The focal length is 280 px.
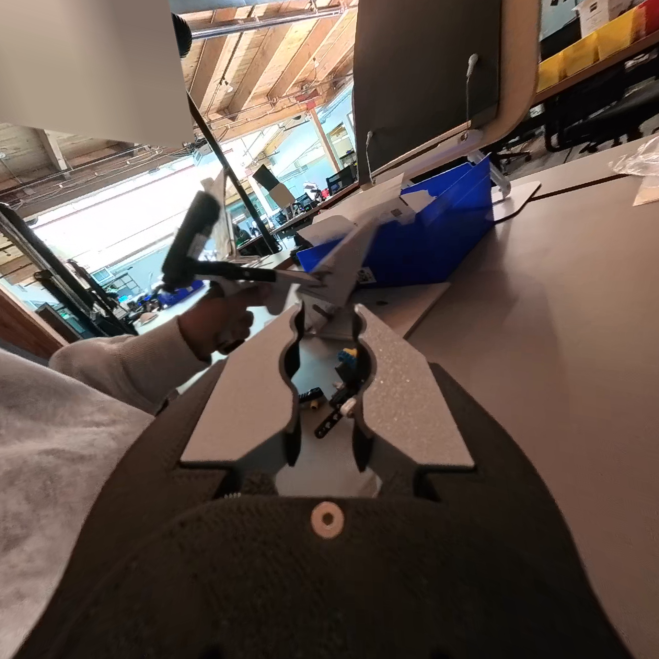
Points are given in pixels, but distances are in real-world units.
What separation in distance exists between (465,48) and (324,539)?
560mm

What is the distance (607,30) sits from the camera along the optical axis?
1.06 meters

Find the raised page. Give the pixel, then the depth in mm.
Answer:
[342,271], 377 mm

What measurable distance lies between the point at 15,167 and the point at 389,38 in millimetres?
6516

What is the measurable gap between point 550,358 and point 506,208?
0.39m

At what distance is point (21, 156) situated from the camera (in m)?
4.09

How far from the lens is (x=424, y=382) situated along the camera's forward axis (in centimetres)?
8.5

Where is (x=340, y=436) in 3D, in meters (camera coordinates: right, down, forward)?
(0.010, 0.091, 0.235)

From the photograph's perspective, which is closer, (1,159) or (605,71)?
(605,71)

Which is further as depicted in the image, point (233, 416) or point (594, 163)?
point (594, 163)

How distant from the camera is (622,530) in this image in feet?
0.38

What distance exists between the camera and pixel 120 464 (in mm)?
63

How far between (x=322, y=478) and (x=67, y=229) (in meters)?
6.77

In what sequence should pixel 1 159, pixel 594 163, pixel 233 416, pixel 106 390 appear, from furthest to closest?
pixel 1 159 → pixel 594 163 → pixel 106 390 → pixel 233 416

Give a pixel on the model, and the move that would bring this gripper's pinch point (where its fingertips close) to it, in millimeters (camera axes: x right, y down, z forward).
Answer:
(344, 388), offset (12, 62, 69)

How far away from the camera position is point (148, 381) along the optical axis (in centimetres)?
35.4

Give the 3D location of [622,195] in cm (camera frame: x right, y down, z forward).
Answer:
(35.3, -16.2, 33.4)

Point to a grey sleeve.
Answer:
(89,392)

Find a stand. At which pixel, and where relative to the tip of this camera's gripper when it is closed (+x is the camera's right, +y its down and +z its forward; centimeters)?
[442,78], offset (16.6, -35.5, 25.5)

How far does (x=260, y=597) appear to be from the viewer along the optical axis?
0.04 m

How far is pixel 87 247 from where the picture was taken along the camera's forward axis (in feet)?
16.34
